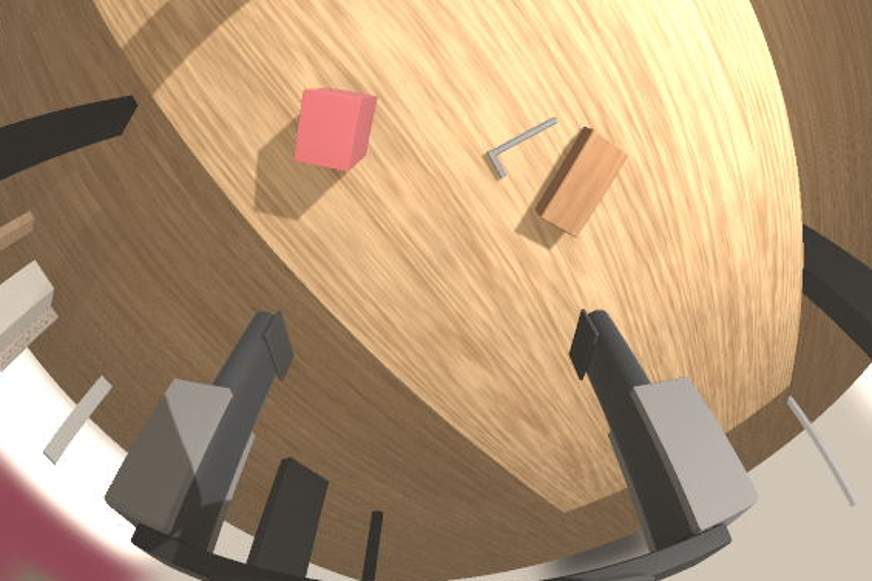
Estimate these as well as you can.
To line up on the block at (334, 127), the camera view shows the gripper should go up.
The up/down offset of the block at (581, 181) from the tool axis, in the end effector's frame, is 1 centimetre up.
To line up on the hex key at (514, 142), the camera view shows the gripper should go up.
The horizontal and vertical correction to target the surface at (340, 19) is 8 centimetres to the left and 15 centimetres up.
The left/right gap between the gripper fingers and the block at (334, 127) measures 7 centimetres to the left.
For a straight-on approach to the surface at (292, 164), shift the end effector 13 centimetres to the left and 2 centimetres up.
